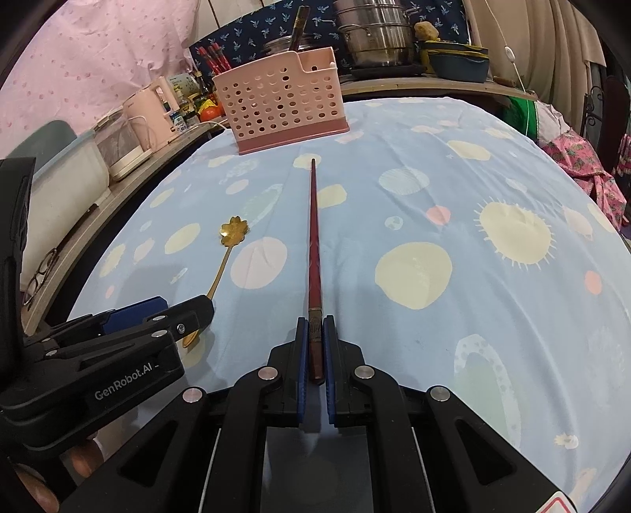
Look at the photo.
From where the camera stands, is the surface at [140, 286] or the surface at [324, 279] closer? surface at [324, 279]
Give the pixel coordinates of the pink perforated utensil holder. [275, 106]
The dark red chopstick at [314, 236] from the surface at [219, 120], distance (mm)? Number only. 745
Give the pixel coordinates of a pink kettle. [154, 115]
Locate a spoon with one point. [233, 233]
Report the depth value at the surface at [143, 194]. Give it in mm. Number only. 428
